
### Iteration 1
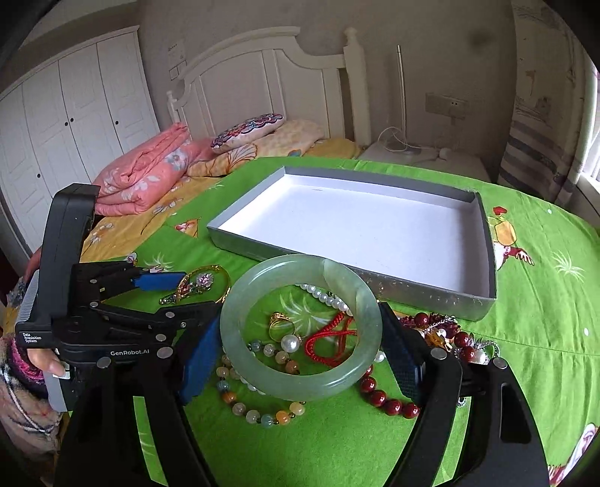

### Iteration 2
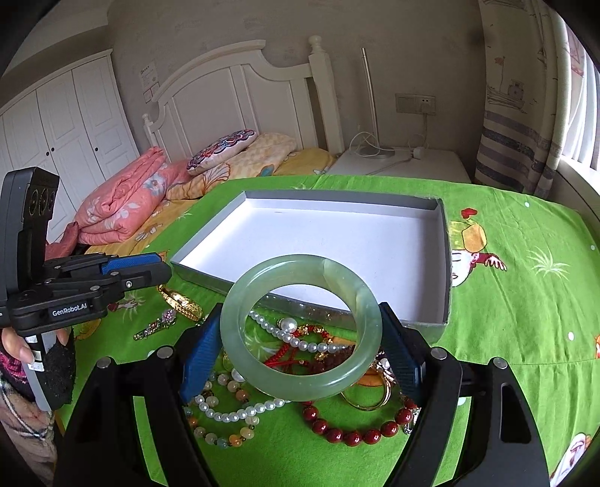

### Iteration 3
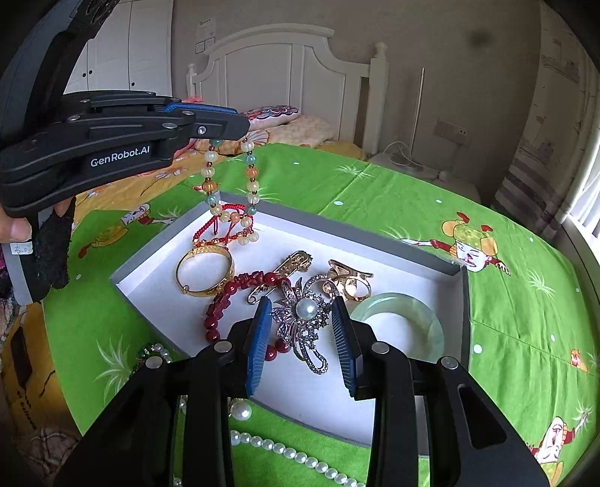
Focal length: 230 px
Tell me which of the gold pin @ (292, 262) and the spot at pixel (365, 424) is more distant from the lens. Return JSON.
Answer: {"answer": "gold pin @ (292, 262)"}
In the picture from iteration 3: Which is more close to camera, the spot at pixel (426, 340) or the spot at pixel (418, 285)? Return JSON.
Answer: {"answer": "spot at pixel (426, 340)"}
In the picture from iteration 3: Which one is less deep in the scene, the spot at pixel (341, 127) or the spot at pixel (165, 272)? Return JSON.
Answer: {"answer": "spot at pixel (165, 272)"}
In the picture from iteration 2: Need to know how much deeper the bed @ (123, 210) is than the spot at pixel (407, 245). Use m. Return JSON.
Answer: {"answer_m": 0.578}
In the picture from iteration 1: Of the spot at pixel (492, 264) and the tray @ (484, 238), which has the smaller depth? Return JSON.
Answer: {"answer": "spot at pixel (492, 264)"}
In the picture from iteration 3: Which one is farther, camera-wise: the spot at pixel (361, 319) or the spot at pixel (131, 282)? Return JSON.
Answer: {"answer": "spot at pixel (131, 282)"}
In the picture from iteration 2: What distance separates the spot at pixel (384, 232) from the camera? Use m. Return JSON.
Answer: {"answer_m": 0.256}
